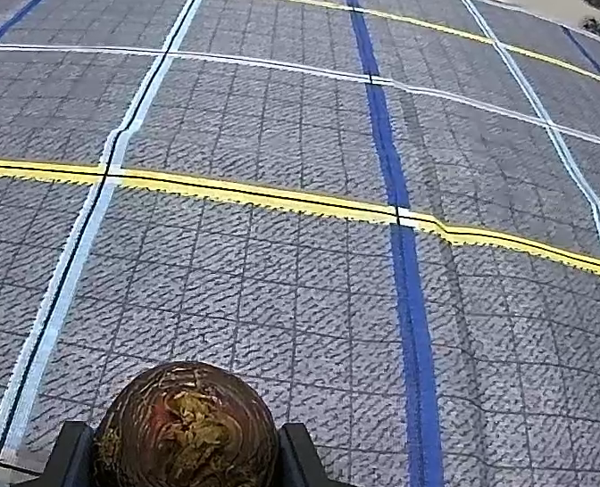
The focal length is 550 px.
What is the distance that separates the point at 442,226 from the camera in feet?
0.643

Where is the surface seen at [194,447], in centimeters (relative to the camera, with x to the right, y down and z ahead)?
(-1.9, 3.8, 9.7)

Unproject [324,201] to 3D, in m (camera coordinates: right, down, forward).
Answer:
(0.009, -0.015, 0.194)

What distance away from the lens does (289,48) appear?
28.4 cm

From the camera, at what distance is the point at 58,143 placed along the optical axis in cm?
19.7

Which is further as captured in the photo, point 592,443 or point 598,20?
point 598,20

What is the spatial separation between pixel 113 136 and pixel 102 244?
0.060m

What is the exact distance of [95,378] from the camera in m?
0.130

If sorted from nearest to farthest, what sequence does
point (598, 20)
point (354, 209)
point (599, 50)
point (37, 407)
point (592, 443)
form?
1. point (37, 407)
2. point (592, 443)
3. point (354, 209)
4. point (599, 50)
5. point (598, 20)

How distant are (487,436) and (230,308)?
0.265 ft

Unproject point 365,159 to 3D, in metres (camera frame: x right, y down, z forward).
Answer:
(0.027, -0.034, 0.217)

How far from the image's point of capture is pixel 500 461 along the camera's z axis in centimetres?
13.2

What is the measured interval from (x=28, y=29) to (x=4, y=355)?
226mm

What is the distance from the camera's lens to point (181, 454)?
0.096 metres

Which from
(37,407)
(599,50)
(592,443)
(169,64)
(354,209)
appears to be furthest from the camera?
(599,50)

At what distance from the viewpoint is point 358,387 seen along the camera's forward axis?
0.142 m

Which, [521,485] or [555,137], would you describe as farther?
[555,137]

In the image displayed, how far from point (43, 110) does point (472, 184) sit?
183 millimetres

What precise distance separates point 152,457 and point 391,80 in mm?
230

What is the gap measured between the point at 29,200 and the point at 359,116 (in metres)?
0.144

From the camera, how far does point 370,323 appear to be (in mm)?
158

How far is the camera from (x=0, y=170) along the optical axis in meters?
0.181
